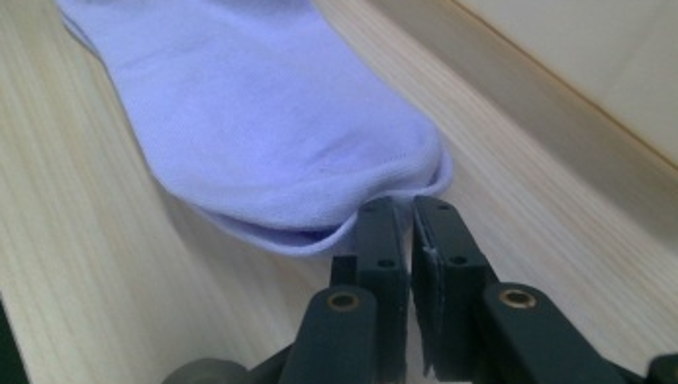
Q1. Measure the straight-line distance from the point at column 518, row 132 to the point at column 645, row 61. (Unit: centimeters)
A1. 4.1 centimeters

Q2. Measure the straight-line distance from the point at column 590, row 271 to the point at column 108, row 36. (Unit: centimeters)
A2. 19.2 centimeters

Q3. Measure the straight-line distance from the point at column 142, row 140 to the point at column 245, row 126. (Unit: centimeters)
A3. 3.6 centimeters

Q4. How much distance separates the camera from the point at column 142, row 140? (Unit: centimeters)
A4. 14.3 centimeters

